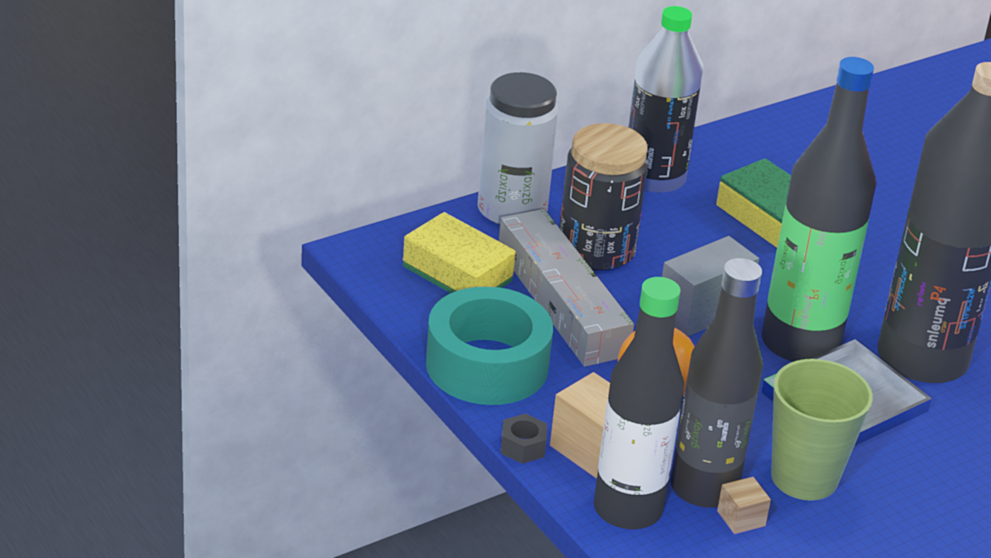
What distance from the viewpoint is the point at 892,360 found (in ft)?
6.498

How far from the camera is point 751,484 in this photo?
179.6cm

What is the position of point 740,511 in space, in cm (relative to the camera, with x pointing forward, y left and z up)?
(177.4, -20.5, -19.5)

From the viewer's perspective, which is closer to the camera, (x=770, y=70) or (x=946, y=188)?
(x=946, y=188)

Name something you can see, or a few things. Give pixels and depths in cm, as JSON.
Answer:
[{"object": "sponge", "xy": [457, 255], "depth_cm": 201.7}, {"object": "bottle", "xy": [823, 227], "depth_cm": 189.2}]

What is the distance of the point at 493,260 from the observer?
201.5 centimetres

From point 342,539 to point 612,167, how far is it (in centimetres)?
90.9

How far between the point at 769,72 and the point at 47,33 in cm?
155.9

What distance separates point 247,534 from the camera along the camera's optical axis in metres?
2.629

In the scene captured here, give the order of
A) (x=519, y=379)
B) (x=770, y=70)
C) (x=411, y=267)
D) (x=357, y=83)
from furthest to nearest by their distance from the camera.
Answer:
1. (x=770, y=70)
2. (x=357, y=83)
3. (x=411, y=267)
4. (x=519, y=379)

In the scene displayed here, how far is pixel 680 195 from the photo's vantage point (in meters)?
2.195

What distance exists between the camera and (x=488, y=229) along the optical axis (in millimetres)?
2121

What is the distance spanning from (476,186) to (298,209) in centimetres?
24.5

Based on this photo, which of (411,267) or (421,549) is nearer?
(411,267)

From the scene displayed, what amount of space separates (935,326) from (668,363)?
356mm

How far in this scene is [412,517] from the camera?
2.790 metres

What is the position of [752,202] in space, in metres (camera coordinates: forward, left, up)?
(2.137, -0.259, 0.077)

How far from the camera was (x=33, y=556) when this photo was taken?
2.706 meters
